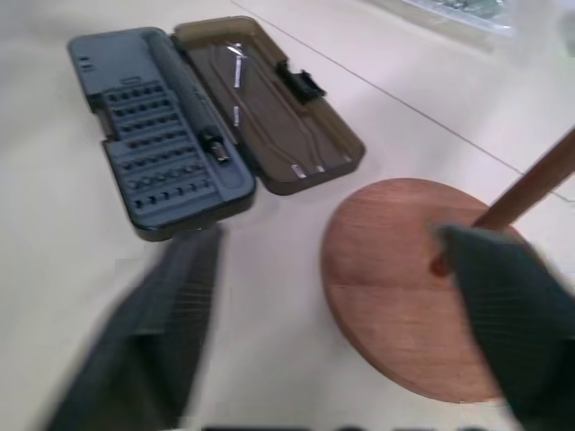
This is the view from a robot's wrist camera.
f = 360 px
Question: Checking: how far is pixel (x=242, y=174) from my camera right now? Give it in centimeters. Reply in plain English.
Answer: In camera coordinates, pixel (x=242, y=174) has a depth of 23.2 cm.

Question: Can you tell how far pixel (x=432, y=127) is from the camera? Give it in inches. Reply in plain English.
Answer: Pixel (x=432, y=127) appears at a camera distance of 12.7 in.

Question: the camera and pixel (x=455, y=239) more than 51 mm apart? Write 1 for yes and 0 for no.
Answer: 1

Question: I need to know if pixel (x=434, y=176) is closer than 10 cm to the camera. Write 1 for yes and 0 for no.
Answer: 0

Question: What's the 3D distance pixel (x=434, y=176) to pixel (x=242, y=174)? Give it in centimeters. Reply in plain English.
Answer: A string stretched from pixel (x=434, y=176) to pixel (x=242, y=174) would measure 15.7 cm.

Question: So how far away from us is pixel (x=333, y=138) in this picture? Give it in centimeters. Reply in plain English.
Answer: In this image, the depth of pixel (x=333, y=138) is roughly 27.6 cm.

